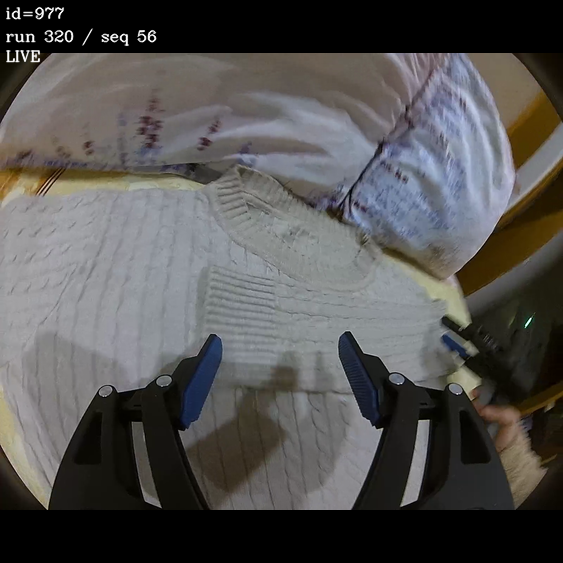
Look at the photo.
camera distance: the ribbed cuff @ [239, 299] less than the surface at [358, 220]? yes
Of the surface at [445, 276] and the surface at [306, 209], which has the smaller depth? the surface at [306, 209]
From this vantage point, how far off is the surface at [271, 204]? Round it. about 20 centimetres
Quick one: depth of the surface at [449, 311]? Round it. about 38 centimetres
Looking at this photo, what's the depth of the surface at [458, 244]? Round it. about 28 centimetres
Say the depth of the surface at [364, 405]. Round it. about 7 centimetres
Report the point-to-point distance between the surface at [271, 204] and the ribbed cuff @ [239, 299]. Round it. about 10 centimetres
